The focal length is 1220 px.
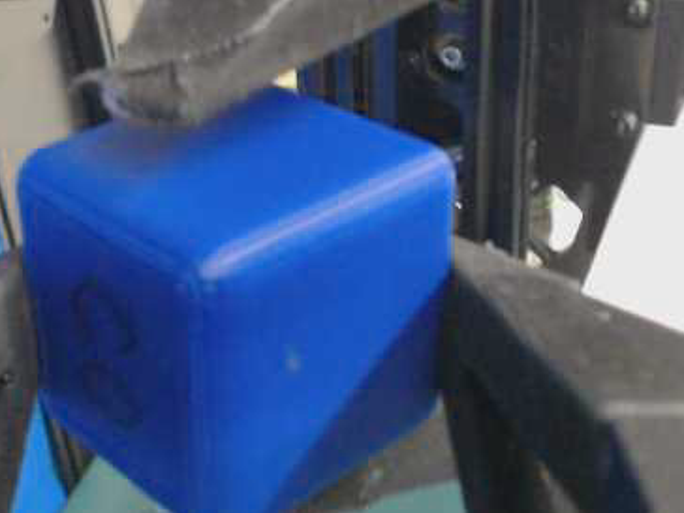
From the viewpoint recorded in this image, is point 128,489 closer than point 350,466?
No

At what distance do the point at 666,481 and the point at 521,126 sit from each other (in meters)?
0.135

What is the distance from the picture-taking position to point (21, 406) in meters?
0.144

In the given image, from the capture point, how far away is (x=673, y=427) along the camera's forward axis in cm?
9.1

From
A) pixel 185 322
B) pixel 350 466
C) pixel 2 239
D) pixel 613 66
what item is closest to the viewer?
pixel 185 322

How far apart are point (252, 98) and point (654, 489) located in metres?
0.081

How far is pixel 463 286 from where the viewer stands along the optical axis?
136 millimetres

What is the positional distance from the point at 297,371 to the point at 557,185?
10.8 centimetres

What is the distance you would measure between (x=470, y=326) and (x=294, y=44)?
0.120 ft

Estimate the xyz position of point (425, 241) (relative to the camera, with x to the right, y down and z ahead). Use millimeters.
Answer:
(9, -2, 139)

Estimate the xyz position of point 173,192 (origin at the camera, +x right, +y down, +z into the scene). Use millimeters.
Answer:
(-18, -7, 130)

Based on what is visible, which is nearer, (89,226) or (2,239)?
(89,226)

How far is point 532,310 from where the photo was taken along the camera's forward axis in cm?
12.3

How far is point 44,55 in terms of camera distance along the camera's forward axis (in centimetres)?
66.5

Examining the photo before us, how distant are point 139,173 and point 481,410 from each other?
0.045 meters

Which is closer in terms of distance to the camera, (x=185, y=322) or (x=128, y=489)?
(x=185, y=322)

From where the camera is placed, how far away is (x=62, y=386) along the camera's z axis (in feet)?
0.481

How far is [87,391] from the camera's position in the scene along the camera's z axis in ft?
0.468

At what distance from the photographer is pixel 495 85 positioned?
213 mm

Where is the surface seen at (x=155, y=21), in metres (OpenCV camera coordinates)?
(-0.021, -0.026, 0.135)

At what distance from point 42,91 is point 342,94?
46.6 cm

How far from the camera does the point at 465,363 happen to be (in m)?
0.135

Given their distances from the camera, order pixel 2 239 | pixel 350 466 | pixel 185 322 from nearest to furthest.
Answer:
pixel 185 322 < pixel 350 466 < pixel 2 239
